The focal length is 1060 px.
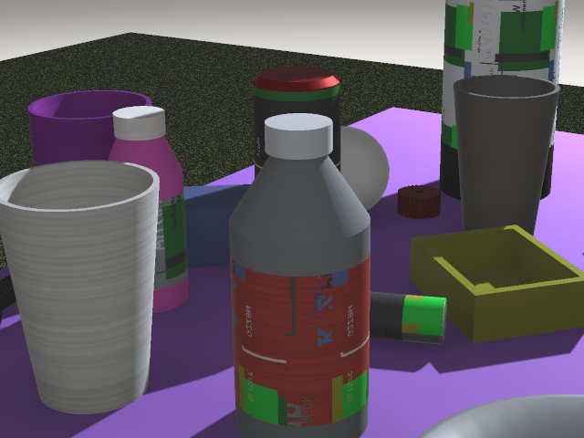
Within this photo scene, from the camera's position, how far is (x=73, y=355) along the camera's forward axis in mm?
510

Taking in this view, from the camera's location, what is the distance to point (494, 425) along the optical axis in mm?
482

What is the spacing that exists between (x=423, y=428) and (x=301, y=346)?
0.084 meters

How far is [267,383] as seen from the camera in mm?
480

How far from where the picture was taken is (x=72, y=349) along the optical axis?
1.669ft

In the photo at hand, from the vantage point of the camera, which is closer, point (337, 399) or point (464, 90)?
point (337, 399)

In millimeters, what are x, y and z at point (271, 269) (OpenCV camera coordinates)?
(-9, 22, 459)

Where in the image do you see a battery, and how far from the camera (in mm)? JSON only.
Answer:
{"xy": [407, 318], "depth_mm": 581}

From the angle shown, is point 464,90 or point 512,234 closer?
point 512,234

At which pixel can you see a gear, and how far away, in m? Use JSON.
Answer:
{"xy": [419, 202], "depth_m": 0.778}

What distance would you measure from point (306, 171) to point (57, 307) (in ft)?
0.454

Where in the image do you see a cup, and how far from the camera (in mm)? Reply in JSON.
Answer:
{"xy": [84, 277], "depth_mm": 492}

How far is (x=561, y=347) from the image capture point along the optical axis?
0.586m

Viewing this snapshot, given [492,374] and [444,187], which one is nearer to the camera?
[492,374]

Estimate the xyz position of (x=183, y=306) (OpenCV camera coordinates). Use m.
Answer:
(-0.066, 0.053, 0.645)

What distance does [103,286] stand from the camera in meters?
0.497

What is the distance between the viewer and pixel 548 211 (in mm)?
796

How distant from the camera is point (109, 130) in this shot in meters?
0.648

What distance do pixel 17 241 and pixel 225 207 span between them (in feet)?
0.709

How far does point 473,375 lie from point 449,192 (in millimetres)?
294
